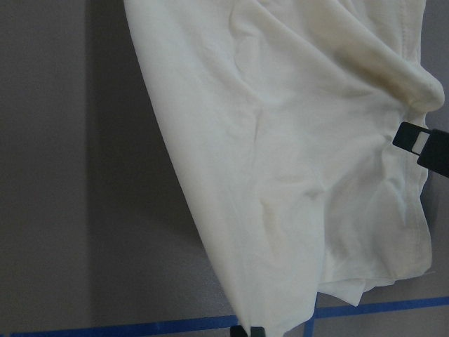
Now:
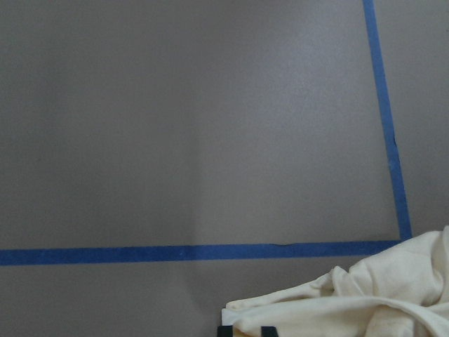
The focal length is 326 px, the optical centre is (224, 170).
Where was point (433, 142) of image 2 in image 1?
out of view
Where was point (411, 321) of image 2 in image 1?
out of view
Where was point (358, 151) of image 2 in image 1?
out of view
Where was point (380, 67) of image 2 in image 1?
out of view
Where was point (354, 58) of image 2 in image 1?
out of view
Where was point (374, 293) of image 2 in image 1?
out of view
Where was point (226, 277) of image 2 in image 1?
out of view
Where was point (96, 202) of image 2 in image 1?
out of view
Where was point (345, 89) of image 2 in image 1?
out of view
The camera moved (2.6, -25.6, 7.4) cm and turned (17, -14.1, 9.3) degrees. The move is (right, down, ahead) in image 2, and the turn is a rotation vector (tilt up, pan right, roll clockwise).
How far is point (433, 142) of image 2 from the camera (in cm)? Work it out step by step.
Match in image 1: out of view, so can't triangulate
Estimated depth ≈ 26.5 cm
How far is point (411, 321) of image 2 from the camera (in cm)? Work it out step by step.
Match in image 1: out of view, so can't triangulate
Estimated depth ≈ 18.3 cm
